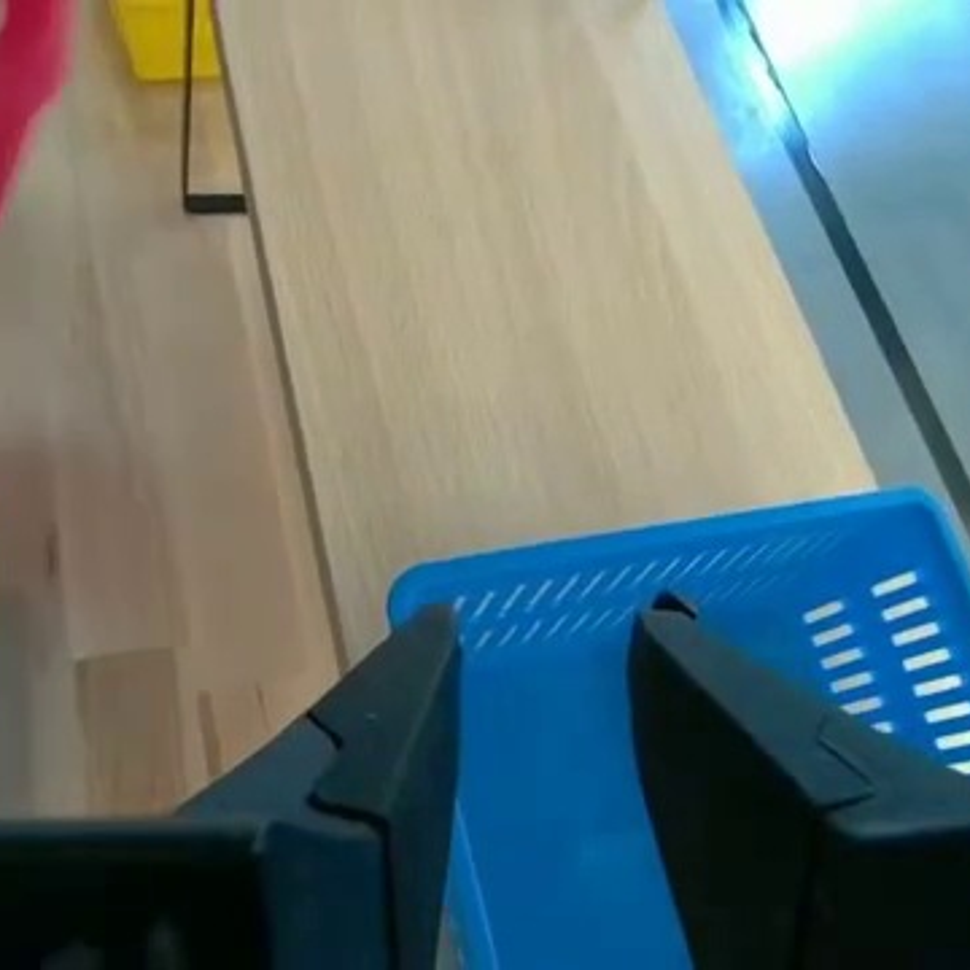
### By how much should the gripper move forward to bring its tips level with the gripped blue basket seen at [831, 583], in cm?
12.9

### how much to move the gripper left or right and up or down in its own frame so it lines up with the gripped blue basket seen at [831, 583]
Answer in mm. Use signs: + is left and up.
(-94, -57)

